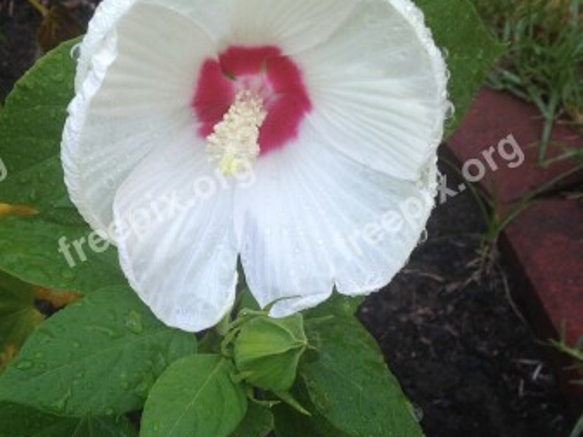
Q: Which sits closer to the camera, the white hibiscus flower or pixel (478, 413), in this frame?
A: Closer: the white hibiscus flower
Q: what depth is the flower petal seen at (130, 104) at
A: The camera is 0.830 m from the flower petal seen at (130, 104).
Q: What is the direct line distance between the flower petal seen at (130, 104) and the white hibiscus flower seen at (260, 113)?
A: Around 0.069 m, point to point.
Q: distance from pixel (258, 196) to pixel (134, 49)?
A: They're about 0.111 m apart.
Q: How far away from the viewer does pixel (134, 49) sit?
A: Roughly 0.803 m from the viewpoint.
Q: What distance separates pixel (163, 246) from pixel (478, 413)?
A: Somewhere around 0.533 m.
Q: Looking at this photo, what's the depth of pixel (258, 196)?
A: Approximately 0.869 m.
